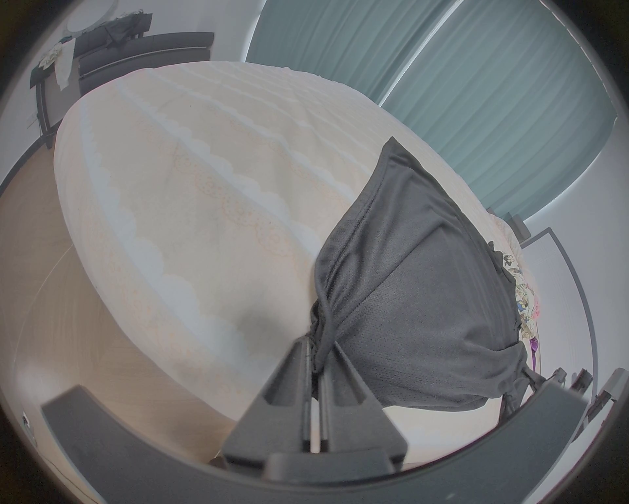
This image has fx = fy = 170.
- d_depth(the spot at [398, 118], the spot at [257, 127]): 98.5 cm
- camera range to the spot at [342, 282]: 10.3 cm
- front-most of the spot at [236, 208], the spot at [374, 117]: the spot at [236, 208]
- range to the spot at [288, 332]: 8.0 cm
